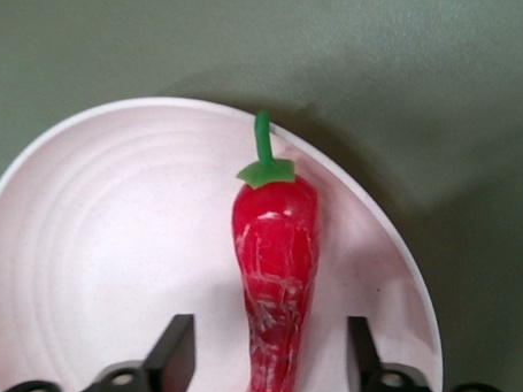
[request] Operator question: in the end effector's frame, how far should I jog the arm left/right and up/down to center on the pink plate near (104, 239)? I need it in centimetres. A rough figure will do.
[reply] left: 8cm / up: 3cm
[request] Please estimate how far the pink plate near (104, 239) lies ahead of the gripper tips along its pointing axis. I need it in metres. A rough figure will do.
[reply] roughly 0.04m
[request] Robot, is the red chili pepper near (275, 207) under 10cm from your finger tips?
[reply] yes
